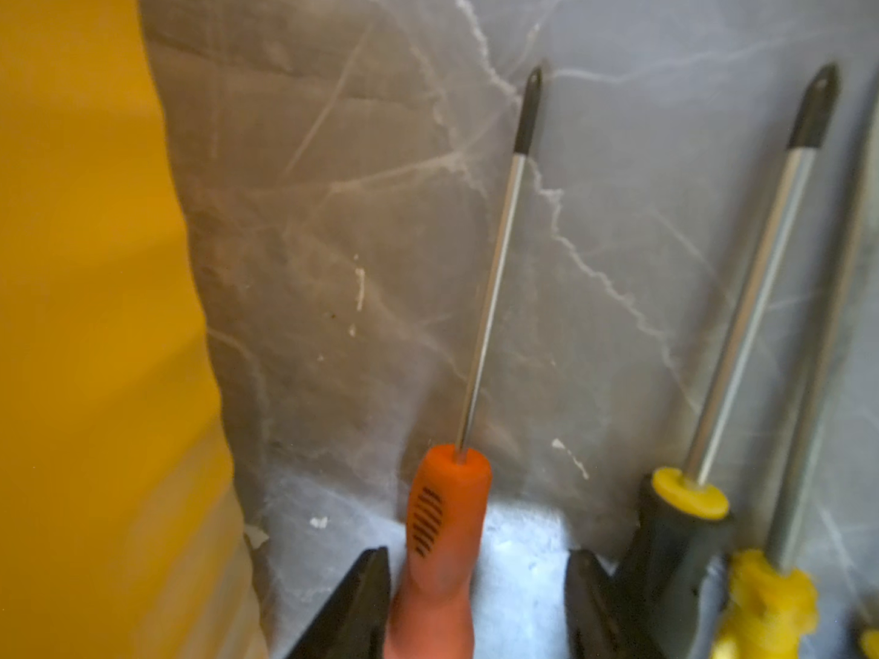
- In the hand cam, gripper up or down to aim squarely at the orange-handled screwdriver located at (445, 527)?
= up
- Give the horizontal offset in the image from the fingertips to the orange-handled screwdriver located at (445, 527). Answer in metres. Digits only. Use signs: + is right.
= -0.004
